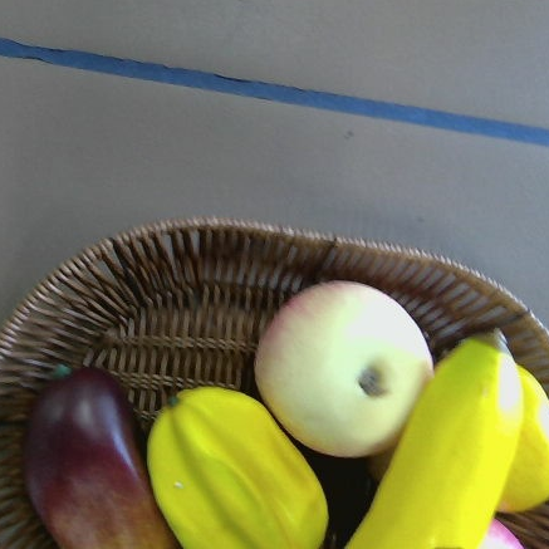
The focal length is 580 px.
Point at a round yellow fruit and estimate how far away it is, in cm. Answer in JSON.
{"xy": [538, 470], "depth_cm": 25.6}
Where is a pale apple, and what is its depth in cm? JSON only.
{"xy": [342, 359], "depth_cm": 25.2}
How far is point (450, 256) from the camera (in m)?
0.34
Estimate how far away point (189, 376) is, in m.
0.31
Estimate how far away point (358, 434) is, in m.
0.25
